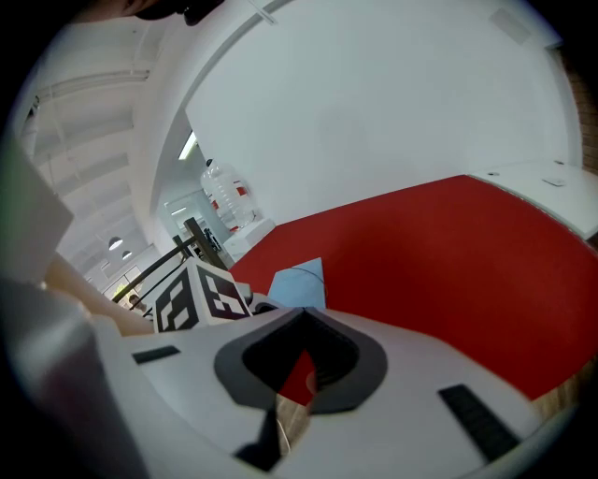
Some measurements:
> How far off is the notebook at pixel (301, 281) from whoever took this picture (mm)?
Depth: 339 millimeters.
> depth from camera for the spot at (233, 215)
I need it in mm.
About 879 millimeters.
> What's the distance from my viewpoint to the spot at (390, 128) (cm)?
Roughly 48.2 centimeters from the viewpoint.
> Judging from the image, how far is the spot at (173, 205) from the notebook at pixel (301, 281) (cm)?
Looks like 520.2 centimeters.
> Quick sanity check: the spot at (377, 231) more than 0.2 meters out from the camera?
yes
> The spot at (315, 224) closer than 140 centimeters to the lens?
yes
